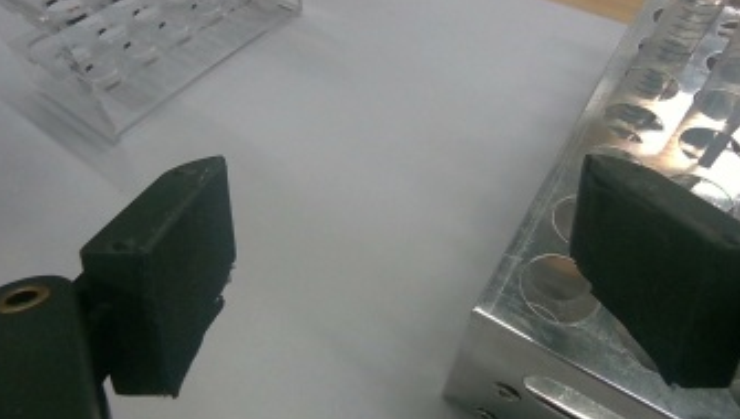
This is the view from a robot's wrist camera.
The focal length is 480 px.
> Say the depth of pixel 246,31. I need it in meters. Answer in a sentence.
The camera is 0.306 m from pixel 246,31.
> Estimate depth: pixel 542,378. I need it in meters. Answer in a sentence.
I'd say 0.125 m.
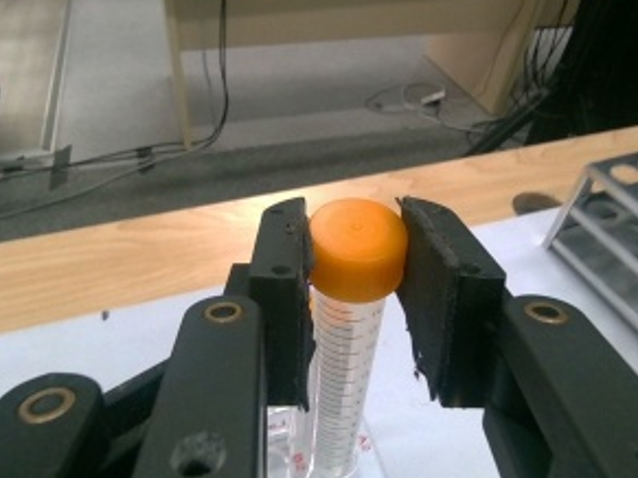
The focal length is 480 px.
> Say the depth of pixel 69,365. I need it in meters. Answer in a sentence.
The camera is 0.256 m from pixel 69,365.
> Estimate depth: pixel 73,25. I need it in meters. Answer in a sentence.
I'd say 2.279 m.
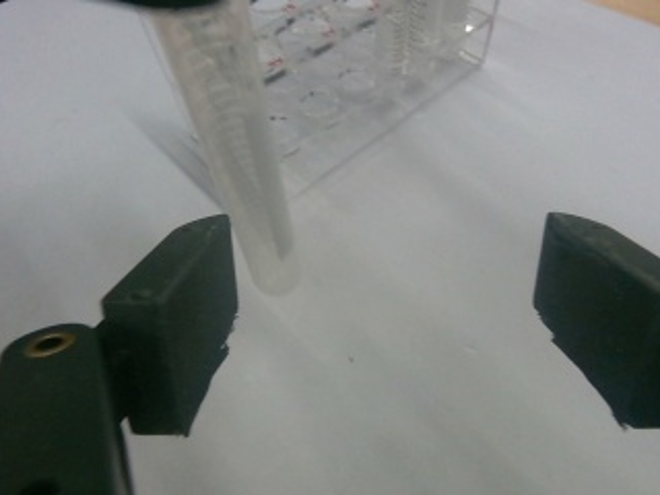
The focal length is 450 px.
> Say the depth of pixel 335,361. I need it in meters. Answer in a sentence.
The camera is 0.171 m from pixel 335,361.
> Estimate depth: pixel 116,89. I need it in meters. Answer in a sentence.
I'd say 0.273 m.
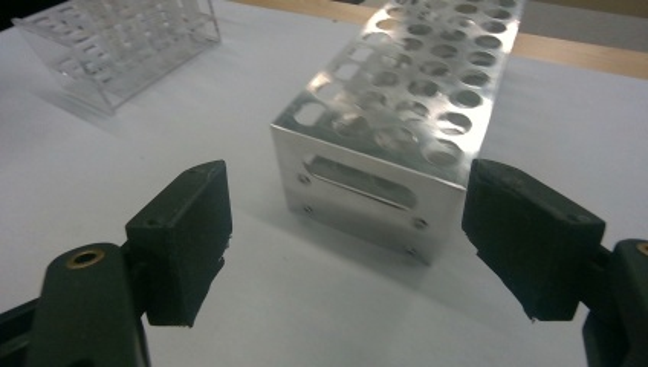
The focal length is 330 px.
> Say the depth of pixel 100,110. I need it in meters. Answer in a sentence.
The camera is 0.319 m from pixel 100,110.
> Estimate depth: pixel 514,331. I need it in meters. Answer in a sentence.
I'd say 0.174 m.
